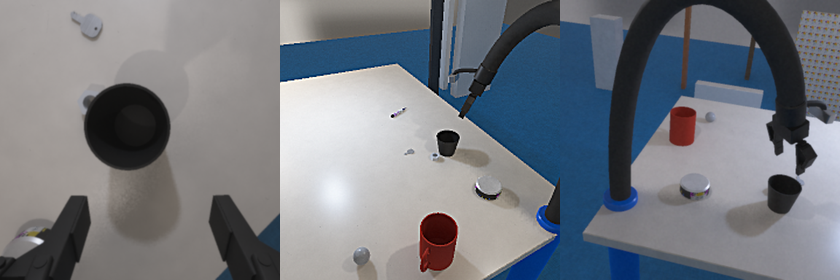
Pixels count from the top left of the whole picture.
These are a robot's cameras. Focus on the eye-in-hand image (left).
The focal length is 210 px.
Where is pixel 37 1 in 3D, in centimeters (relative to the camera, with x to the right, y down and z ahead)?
(-13.9, -18.9, 28.7)

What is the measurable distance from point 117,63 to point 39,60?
11.0 cm

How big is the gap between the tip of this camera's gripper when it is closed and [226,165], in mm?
203

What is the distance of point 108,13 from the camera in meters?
0.279

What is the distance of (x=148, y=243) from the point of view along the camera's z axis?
12.04 inches

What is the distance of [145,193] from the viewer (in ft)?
0.981

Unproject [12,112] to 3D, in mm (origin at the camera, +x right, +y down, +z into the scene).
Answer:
(-183, -39, 306)

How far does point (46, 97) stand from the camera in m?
0.299

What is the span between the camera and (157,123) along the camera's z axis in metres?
0.272

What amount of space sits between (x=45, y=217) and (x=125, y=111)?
7.91 inches

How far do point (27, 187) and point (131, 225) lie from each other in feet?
0.540

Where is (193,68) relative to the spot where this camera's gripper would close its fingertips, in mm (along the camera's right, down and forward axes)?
(66, -134, 159)

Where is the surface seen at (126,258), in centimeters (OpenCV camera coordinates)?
(-2.0, 17.8, 31.2)

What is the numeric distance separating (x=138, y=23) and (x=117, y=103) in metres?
0.115

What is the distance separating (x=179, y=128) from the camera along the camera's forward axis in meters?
0.285

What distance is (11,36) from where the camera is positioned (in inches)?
11.61

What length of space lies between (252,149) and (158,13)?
22.3 cm

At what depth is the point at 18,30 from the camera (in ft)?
0.962

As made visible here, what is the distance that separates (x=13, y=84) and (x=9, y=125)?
5.9cm

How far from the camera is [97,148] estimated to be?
0.226 metres
